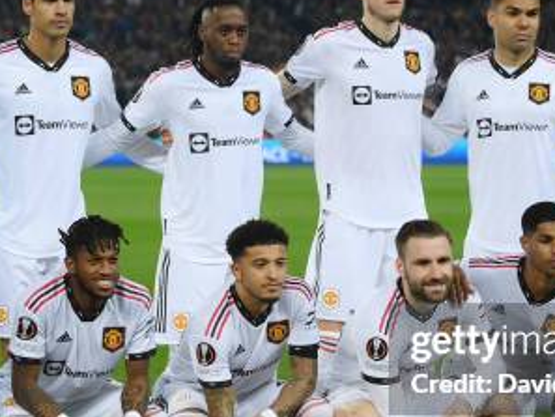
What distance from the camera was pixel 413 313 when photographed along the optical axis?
6.87 meters

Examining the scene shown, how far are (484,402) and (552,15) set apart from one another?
39112 mm

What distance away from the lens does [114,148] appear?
803 cm

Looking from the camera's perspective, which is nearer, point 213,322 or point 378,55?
point 213,322

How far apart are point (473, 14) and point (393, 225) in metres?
37.7

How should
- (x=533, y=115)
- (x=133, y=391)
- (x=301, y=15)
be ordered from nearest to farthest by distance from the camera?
(x=133, y=391), (x=533, y=115), (x=301, y=15)

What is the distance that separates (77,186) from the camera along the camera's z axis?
758 cm

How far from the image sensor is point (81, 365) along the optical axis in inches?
267

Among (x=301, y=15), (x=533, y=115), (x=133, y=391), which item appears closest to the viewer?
(x=133, y=391)

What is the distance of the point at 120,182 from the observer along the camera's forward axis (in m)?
28.7

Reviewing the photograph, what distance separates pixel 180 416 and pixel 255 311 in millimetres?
538

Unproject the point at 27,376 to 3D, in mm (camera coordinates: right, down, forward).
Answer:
(-1032, 693, 6641)

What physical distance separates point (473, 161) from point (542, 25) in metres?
36.4

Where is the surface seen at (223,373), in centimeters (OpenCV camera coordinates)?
(-22, 68, 663)

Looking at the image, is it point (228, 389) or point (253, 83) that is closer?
point (228, 389)

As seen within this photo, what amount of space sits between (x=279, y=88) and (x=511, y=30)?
1168mm

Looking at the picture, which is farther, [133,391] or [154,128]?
[154,128]

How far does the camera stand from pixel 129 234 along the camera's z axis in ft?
66.3

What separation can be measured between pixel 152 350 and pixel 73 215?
3.45ft

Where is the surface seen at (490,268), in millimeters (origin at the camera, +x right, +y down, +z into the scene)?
(956, 268, 7230)

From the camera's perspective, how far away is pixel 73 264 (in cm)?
664

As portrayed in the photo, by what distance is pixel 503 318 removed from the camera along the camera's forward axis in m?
7.20

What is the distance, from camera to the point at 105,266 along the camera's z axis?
6.52m
